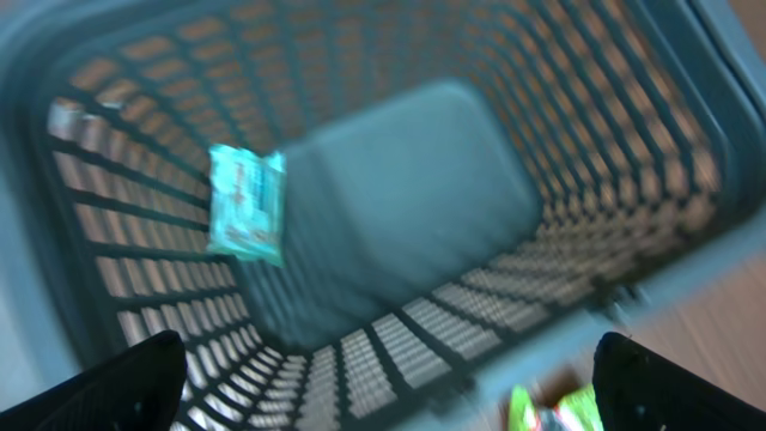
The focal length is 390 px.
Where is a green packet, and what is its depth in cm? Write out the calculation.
Position in the image: (245, 174)
Endpoints: (244, 260), (247, 150)
Apparent size = √((247 - 244)² + (260 - 150)²) = 110 px
Physical size ≈ 11.9 cm
Depth = focal length × physical size / apparent size = 390 × 11.9 / 110 = 42.2 cm
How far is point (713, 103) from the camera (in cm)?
25.4
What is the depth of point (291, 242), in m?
0.44
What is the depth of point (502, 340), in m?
0.22
